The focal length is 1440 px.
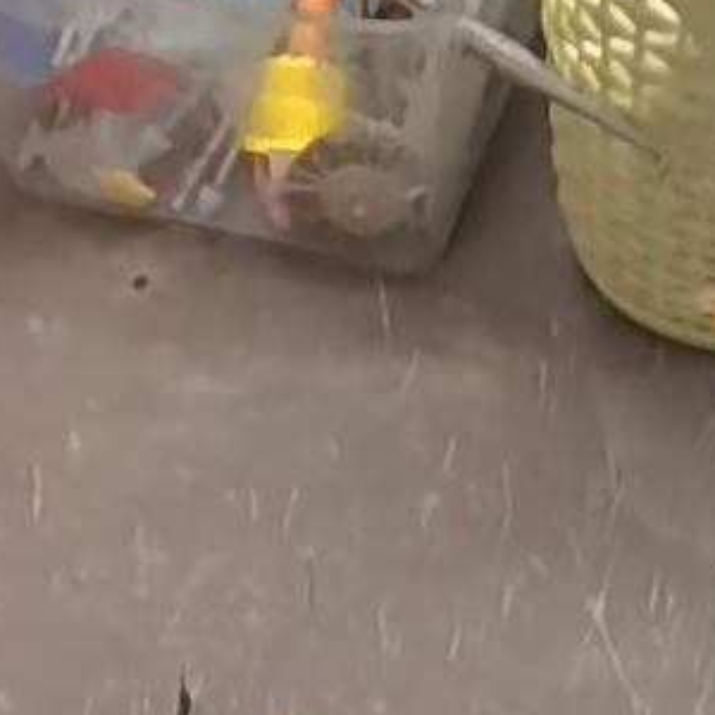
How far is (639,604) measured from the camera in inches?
8.28

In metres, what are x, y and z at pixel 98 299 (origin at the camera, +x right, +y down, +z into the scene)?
(-0.045, -0.010, 0.256)

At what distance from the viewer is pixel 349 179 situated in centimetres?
23.8

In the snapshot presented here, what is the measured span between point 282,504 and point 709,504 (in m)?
0.067

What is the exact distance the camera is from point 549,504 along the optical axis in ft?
0.727

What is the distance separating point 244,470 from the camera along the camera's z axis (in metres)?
0.231

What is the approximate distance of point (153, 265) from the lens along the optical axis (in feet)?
0.848

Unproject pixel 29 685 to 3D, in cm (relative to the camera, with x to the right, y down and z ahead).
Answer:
(-4.8, 4.9, 21.3)

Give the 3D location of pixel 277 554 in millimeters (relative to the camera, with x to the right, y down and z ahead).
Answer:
(-12, 30, 222)

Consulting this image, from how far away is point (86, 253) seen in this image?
26.2 centimetres

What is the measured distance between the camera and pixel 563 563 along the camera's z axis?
21.6cm

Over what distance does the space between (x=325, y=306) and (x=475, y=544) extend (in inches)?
2.10

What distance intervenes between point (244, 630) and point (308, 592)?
0.011 meters

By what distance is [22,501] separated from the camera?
0.232 meters

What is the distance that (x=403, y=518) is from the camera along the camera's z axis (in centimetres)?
22.4
